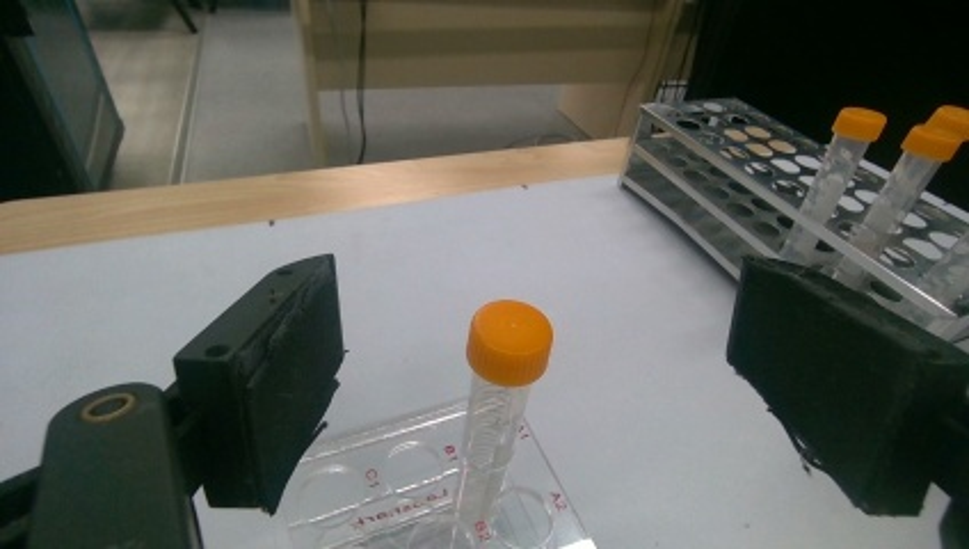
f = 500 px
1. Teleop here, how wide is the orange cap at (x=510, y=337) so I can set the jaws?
0.020 m
